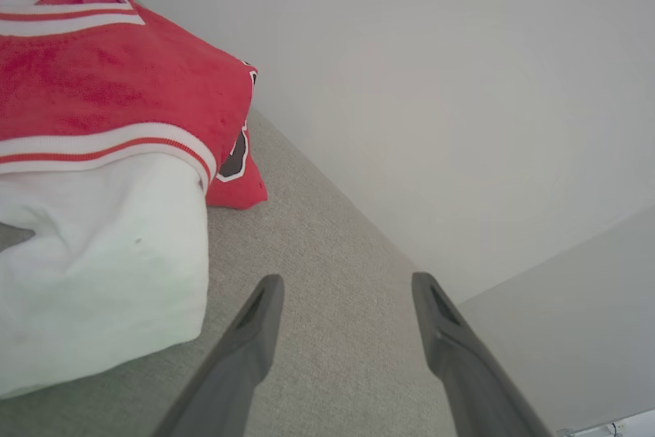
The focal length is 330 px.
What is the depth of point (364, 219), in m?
0.406
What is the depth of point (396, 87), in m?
0.500
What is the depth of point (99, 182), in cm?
13.6
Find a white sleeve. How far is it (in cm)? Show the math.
Position in the image: (96, 278)
Endpoints: (68, 171), (98, 373)
Apparent size = √((98 - 68)² + (373 - 171)²) = 204 px
Actual size ≈ 8.6 cm
Distance from the camera = focal length · actual size / apparent size = 330 · 8.6 / 204 = 13.9 cm
